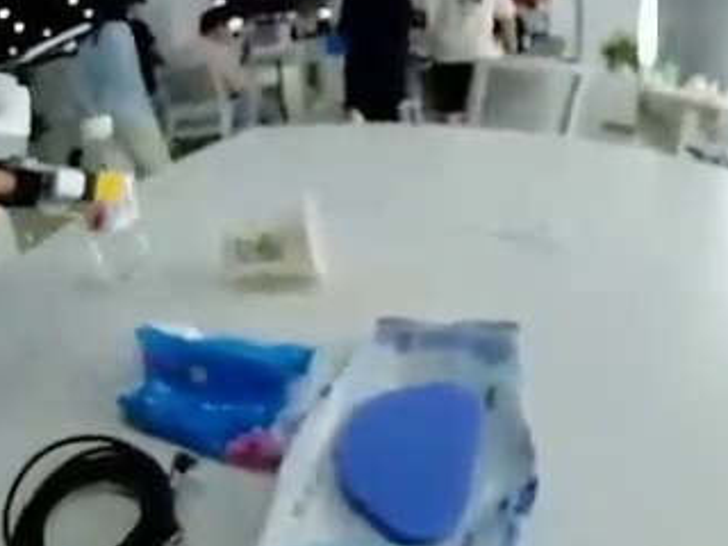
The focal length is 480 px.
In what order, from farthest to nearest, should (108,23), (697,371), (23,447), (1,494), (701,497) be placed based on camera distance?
1. (108,23)
2. (697,371)
3. (23,447)
4. (1,494)
5. (701,497)

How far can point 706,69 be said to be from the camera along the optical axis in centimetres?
367.1

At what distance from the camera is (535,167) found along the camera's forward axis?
0.75m

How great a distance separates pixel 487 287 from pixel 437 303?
52 mm

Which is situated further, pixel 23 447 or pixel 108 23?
pixel 108 23

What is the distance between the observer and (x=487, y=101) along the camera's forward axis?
5.005 ft

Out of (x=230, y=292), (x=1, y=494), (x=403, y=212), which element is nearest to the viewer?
(x=1, y=494)

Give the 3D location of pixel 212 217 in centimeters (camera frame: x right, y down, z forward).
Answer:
(-19.9, -7.8, 61.9)

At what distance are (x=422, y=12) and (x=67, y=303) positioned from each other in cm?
258.5

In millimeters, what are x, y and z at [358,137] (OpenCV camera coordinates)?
(-11, -284, 984)

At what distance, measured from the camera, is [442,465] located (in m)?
0.23

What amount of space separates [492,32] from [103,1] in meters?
2.36

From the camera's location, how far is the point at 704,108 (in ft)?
8.23

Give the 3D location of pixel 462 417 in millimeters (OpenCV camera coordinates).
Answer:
(56, 80, 259)

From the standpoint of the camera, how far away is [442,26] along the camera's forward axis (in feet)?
7.93

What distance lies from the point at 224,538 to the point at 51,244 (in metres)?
0.61

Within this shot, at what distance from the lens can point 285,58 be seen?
11.388 ft

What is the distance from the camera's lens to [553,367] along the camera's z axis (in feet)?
1.01

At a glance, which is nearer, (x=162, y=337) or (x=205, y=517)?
(x=205, y=517)

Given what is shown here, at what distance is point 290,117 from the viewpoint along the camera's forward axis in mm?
3652

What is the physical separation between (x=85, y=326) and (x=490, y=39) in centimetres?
263.7

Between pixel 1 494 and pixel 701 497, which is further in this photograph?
pixel 1 494

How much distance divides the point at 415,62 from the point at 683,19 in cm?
386.6
